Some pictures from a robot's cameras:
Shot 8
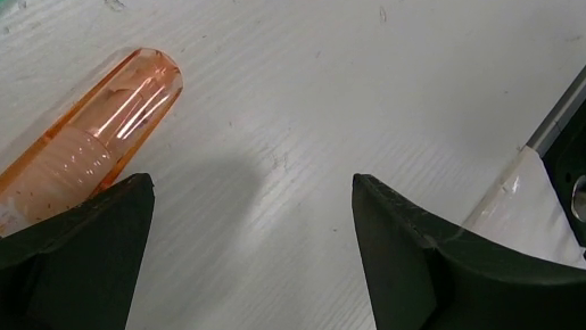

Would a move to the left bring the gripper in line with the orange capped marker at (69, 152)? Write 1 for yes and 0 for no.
1

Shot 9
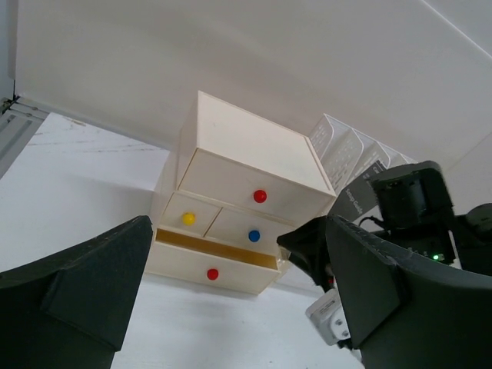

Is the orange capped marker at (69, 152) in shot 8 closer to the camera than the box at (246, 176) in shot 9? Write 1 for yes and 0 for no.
1

